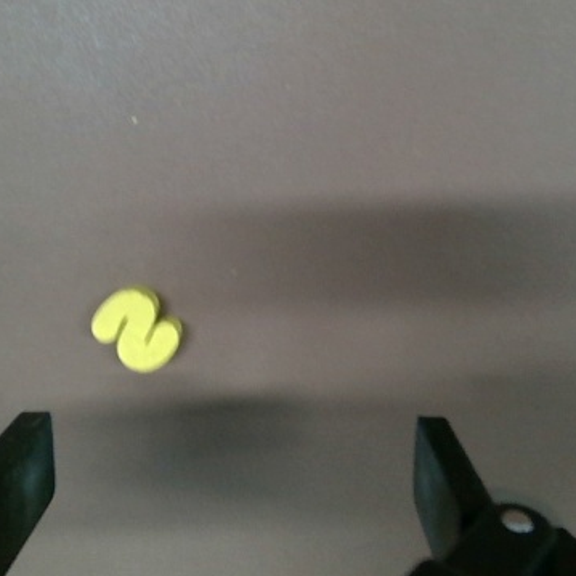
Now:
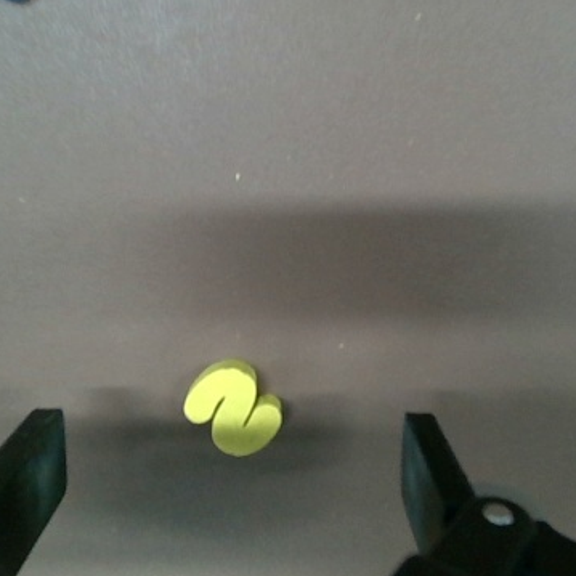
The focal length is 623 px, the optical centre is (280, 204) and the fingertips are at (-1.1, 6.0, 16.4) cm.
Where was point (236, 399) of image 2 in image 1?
[138, 319]
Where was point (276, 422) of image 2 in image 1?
[175, 341]
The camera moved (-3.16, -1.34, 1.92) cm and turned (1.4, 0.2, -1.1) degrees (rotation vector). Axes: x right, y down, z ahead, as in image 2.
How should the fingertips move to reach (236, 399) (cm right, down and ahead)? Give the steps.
In image 1: (138, 319)
Lens distortion: small
Corrected for the turn = (138, 319) rotated by (-1.4, -0.2, 1.1) degrees = (133, 332)
Disparity in x = 133 − 236 = -103 px
Pixels from centre = 133 − 280 = -147 px
Depth = (focal length × move right − pixels from centre × move ahead) / disparity = (623 × (-3.16) − (-147) × 1.92) / (-103) = (-1968.68 − (-282.24)) / (-103) = -1686.44 / (-103) = 16.4 cm
Right of the camera = (x − centre x) × depth / focal length = (236 − 280) × 16.4 / 623 = -1.2 cm
Down from the camera = (y − centre y) × depth / focal length = (399 − 204) × 16.4 / 623 = 5.1 cm
From the fingertips = (right, down, depth) − fingertips = (-1.2, 5.1, 16.4) − (-1.1, 6.0, 16.4) = (-0.1, -0.9, 0.0) cm
Between the fingers? yes
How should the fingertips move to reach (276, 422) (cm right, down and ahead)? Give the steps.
In image 1: (175, 341)
Lens distortion: small
Corrected for the turn = (175, 341) rotated by (-1.4, -0.2, 1.1) degrees = (169, 355)
Disparity in x = 169 − 276 = -107 px
Pixels from centre = 169 − 280 = -111 px
Depth = (focal length × move right − pixels from centre × move ahead) / disparity = (623 × (-3.16) − (-111) × 1.92) / (-107) = (-1968.68 − (-213.12)) / (-107) = -1755.56 / (-107) = 16.4 cm
Right of the camera = (x − centre x) × depth / focal length = (276 − 280) × 16.4 / 623 = -0.1 cm
Down from the camera = (y − centre y) × depth / focal length = (422 − 204) × 16.4 / 623 = 5.7 cm
From the fingertips = (right, down, depth) − fingertips = (-0.1, 5.7, 16.4) − (-1.1, 6.0, 16.4) = (1.0, -0.3, 0.0) cm
Between the fingers? yes
